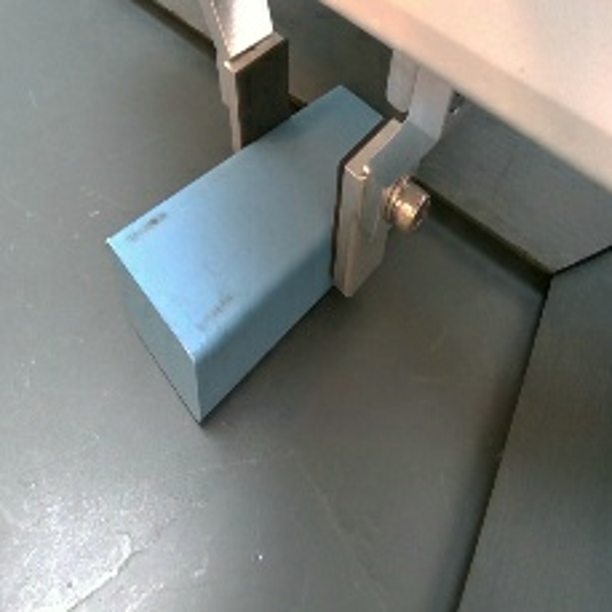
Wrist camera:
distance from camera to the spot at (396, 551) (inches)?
approx. 4.5 inches
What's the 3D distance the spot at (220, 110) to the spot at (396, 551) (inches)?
approx. 5.8 inches
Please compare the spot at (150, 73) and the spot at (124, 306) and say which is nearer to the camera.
the spot at (124, 306)
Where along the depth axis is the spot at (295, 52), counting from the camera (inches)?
approx. 7.1 inches
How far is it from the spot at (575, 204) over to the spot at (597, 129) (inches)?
approx. 4.2 inches
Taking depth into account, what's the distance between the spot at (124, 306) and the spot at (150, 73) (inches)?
approx. 4.1 inches
